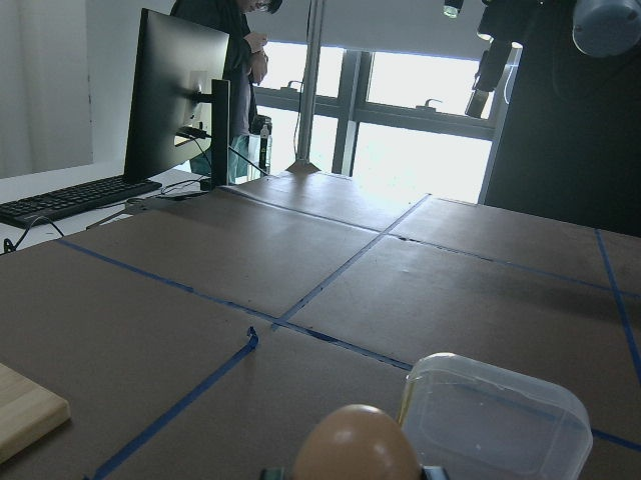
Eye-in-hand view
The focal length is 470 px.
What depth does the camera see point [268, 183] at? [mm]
1183 mm
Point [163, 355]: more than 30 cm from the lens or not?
yes
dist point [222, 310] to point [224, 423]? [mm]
193 mm
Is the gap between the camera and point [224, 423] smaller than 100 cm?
yes
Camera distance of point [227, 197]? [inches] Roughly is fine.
41 in
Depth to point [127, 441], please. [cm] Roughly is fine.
37 cm
